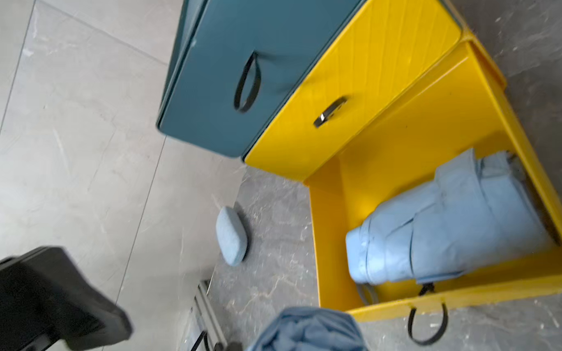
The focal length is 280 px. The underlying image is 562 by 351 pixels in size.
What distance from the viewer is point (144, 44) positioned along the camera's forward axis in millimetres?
612

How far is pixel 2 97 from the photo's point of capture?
528 millimetres

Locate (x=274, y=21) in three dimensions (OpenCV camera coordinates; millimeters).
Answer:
(-3, -84, 171)

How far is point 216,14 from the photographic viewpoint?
16.8cm

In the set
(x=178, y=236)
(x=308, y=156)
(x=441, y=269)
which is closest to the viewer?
(x=441, y=269)

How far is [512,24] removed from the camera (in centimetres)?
23.2

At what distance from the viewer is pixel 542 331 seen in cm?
15.9

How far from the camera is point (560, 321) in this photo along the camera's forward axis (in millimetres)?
153

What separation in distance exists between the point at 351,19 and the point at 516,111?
0.504ft

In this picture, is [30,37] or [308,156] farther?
[30,37]

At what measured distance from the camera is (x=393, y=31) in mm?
178

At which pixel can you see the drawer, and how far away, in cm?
(412,130), 28.5 cm

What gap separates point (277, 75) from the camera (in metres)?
0.20

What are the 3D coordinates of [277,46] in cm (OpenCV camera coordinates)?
(-0.2, -7.6, 18.3)

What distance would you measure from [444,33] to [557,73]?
0.10m

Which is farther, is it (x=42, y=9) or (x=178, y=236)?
(x=178, y=236)

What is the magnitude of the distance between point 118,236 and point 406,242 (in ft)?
2.05

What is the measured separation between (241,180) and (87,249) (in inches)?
13.85
